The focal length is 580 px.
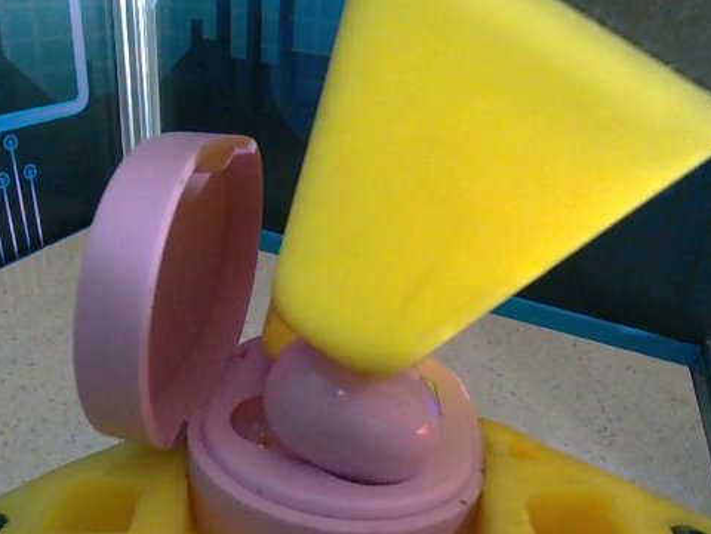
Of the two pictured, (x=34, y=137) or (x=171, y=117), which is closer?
(x=34, y=137)

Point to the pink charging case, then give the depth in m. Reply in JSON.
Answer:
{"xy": [283, 524], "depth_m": 0.059}

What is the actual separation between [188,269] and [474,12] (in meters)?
0.057

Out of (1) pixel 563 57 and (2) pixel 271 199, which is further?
(2) pixel 271 199

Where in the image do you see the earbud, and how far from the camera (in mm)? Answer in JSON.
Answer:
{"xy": [350, 416], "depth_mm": 60}

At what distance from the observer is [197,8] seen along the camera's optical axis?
2.268ft

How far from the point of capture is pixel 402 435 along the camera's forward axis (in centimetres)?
6.2

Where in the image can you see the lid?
[165, 294]

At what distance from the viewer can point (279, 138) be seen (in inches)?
28.54

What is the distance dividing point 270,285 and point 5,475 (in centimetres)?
31.9

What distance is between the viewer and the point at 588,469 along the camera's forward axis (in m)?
0.071

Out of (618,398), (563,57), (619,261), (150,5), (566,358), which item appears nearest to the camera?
(563,57)

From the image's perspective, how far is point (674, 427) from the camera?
499 millimetres

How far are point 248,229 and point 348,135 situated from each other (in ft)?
0.180

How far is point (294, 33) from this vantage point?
66.1 cm

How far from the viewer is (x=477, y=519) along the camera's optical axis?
66 mm

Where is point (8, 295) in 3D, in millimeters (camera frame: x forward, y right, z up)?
(571, -356, -30)

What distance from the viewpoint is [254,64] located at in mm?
695

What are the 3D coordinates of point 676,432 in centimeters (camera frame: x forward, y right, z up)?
(49.4, 26.6, -13.7)

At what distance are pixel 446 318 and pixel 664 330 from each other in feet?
2.222
